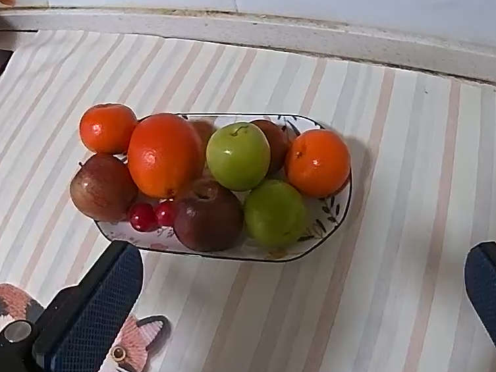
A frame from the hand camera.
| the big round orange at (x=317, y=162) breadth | 58 mm |
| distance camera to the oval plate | 370 mm |
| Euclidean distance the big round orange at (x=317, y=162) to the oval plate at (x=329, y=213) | 51 mm |
